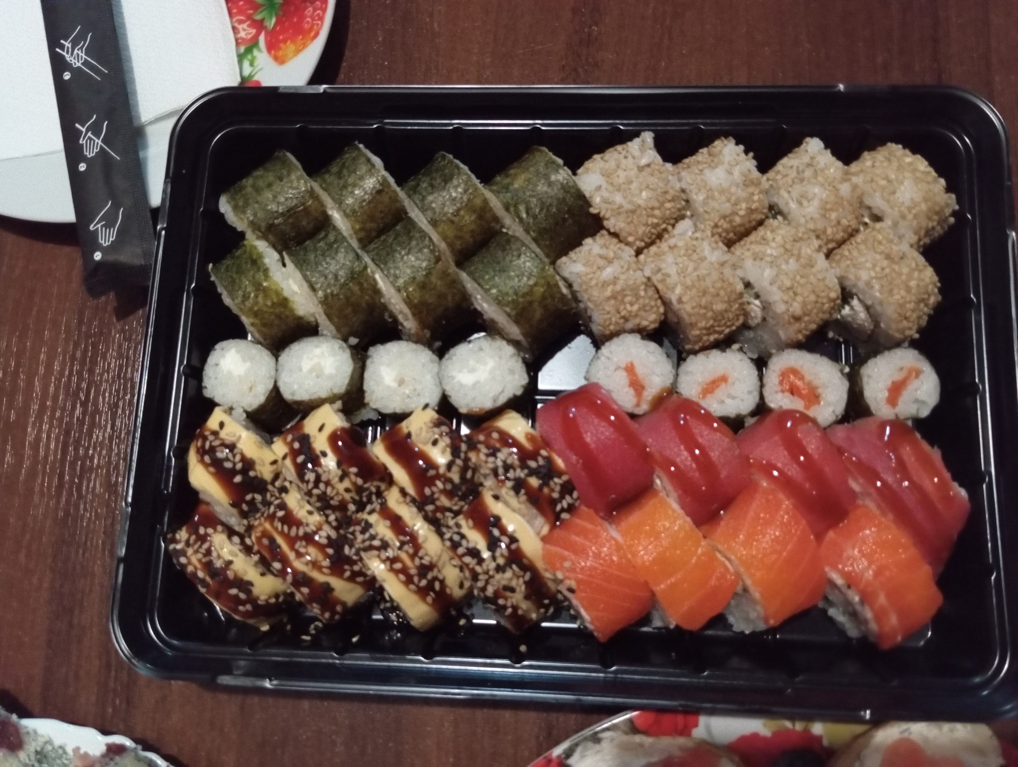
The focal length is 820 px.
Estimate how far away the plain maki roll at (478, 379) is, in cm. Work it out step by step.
Edges: (443, 391), (522, 359)
Real size ~ 3.5 cm
Size in the image = sqrt((522 - 443)**2 + (391 - 359)**2) = 85 px
Depth = focal length * real size / size in the image = 820 * 3.5 / 85 = 33.8 cm
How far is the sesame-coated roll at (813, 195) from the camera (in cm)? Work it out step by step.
Edges: (781, 159), (852, 235)
Real size ~ 3.9 cm
Size in the image = sqrt((852 - 781)**2 + (235 - 159)**2) = 104 px
Depth = focal length * real size / size in the image = 820 * 3.9 / 104 = 30.8 cm
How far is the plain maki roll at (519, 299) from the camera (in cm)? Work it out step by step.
Edges: (486, 243), (562, 334)
Real size ~ 4.8 cm
Size in the image = sqrt((562 - 486)**2 + (334 - 243)**2) = 119 px
Depth = focal length * real size / size in the image = 820 * 4.8 / 119 = 33.1 cm
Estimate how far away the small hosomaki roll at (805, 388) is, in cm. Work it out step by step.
Edges: (764, 371), (847, 400)
Real size ~ 3.5 cm
Size in the image = sqrt((847 - 764)**2 + (400 - 371)**2) = 88 px
Depth = focal length * real size / size in the image = 820 * 3.5 / 88 = 32.6 cm
